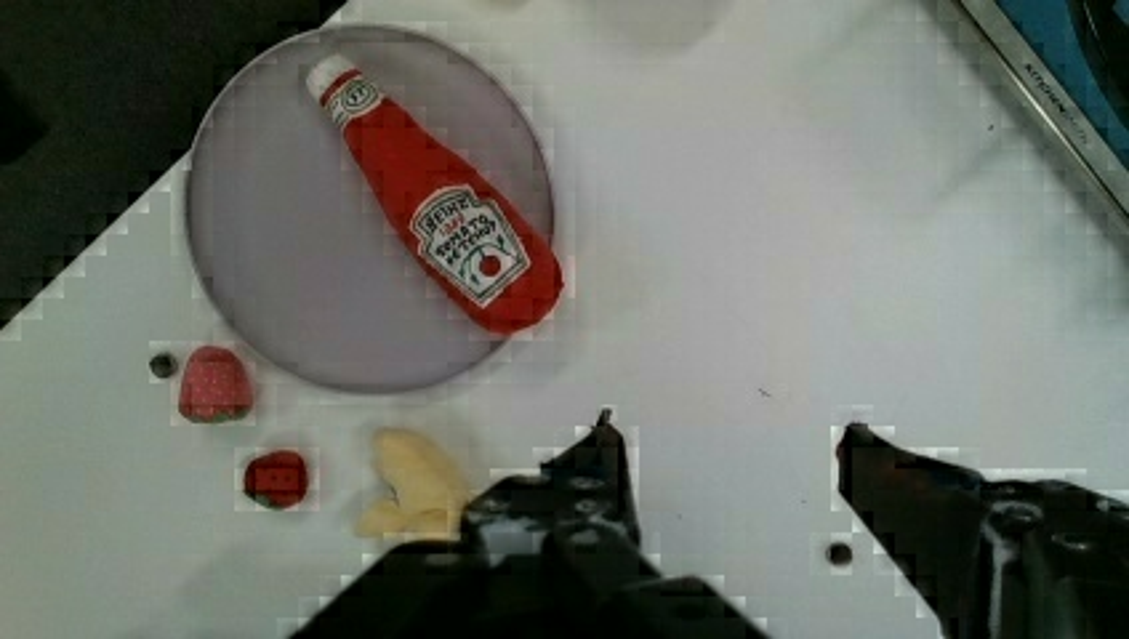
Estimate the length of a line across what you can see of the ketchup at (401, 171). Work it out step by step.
Actual span ≈ 22.3 cm
Opposite edges: (310, 80), (544, 313)
Span in the image = √((544 − 310)² + (313 − 80)²) = 330 px
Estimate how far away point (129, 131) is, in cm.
119.1
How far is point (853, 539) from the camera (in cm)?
56.8
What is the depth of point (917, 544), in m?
0.15
